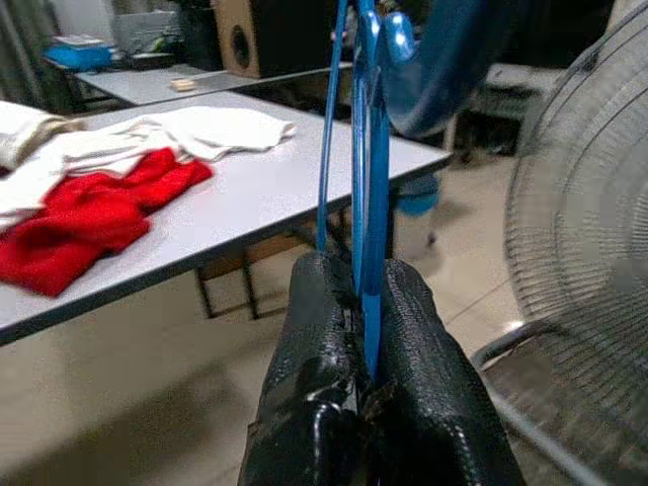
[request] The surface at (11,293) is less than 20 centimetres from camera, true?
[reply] nope
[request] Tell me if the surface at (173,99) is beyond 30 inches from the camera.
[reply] yep
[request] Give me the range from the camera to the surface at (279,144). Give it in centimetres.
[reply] Maybe 65.8 centimetres.
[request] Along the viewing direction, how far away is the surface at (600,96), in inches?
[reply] Depth: 15.2 inches.
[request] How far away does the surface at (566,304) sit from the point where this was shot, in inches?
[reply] Roughly 17.1 inches.
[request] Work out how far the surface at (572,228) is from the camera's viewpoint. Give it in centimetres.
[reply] 41.5 centimetres, roughly.
